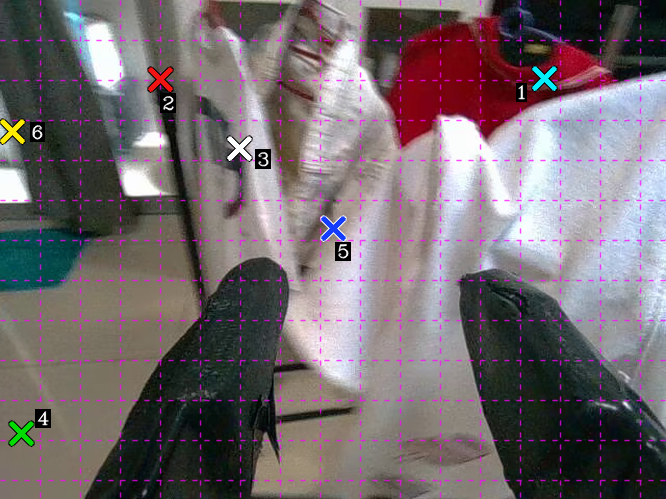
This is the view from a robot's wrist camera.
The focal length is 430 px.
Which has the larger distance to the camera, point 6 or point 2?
Point 6.
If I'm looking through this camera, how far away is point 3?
About 47.5 cm.
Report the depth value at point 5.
About 64.9 cm.
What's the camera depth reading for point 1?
About 58.5 cm.
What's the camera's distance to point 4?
About 86.7 cm.
